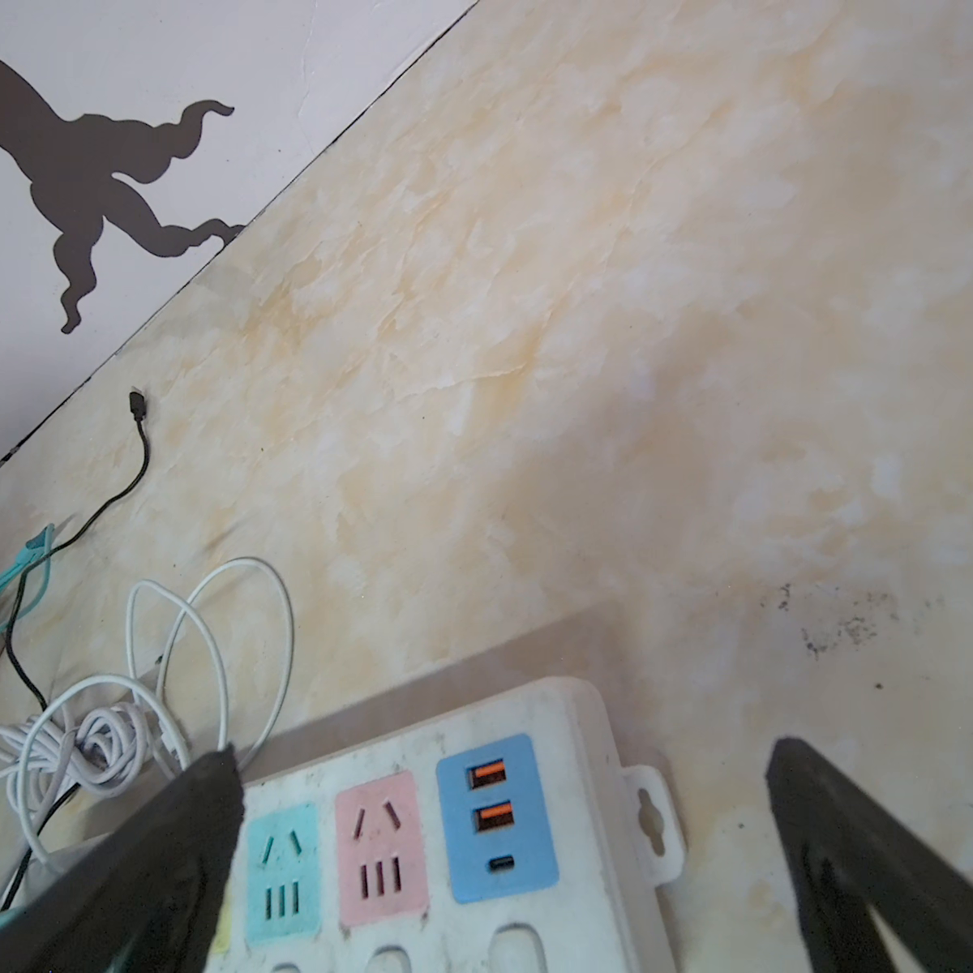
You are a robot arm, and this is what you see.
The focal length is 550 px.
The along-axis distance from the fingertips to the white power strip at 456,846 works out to 3.0 centimeters.
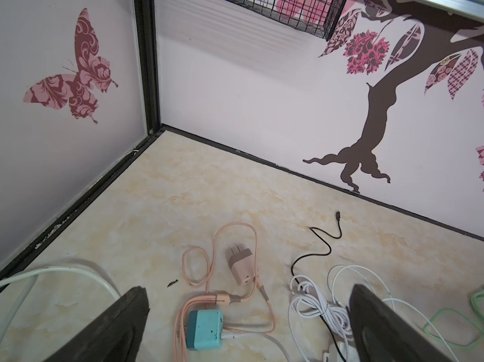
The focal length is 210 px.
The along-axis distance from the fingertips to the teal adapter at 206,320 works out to 11.9 centimeters.
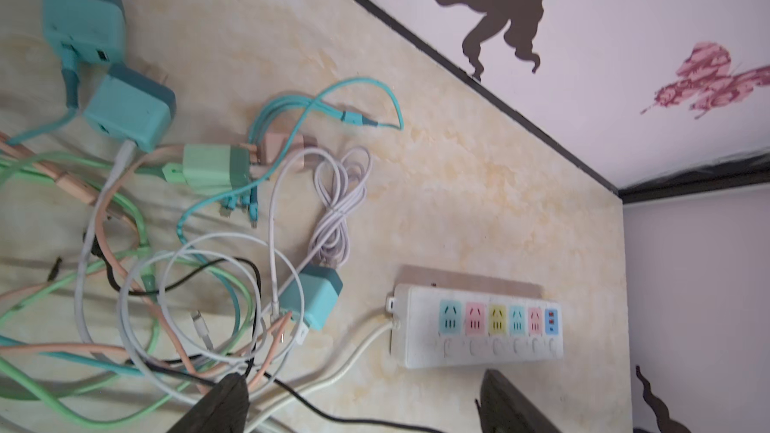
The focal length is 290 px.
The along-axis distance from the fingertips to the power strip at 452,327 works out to 18.4 centimeters.
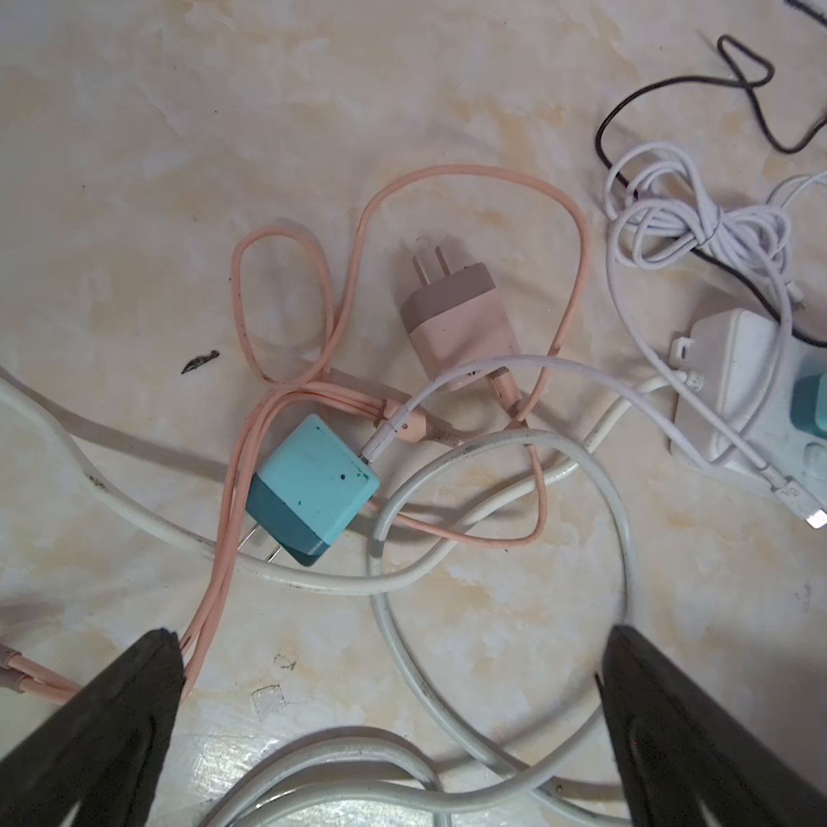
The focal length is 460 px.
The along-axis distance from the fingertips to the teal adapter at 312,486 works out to 8.9 centimeters.
